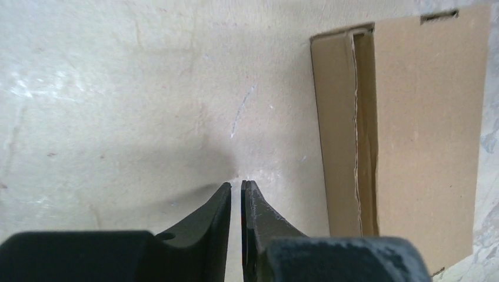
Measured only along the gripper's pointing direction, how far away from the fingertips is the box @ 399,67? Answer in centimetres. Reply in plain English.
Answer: Depth-wise, along the approach, the box @ 399,67 lies in front of the fingers by 3 cm.
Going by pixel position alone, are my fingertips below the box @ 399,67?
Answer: Yes.
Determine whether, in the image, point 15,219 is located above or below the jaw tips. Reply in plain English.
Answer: Point 15,219 appears below the jaw tips in the image.
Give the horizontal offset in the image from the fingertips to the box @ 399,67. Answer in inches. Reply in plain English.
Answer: Measured left/right from the fingertips, the box @ 399,67 sits 3 in to the right.
